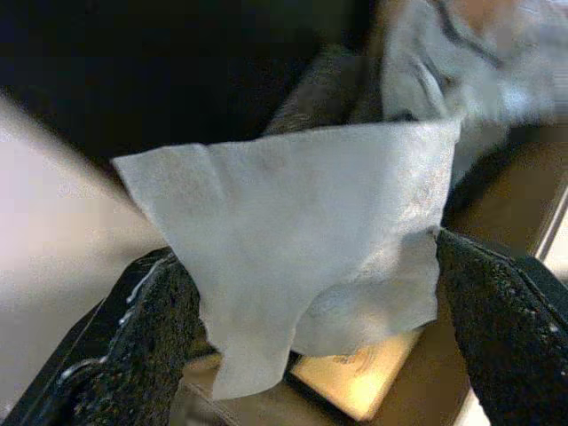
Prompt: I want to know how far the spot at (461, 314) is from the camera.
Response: 3.6 in

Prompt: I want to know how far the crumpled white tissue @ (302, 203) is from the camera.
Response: 3.6 in

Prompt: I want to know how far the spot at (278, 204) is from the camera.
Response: 3.5 in

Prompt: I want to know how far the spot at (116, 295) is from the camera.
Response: 2.8 in

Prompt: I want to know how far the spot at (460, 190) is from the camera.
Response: 16.5 in

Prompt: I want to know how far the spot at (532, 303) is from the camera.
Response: 2.6 in

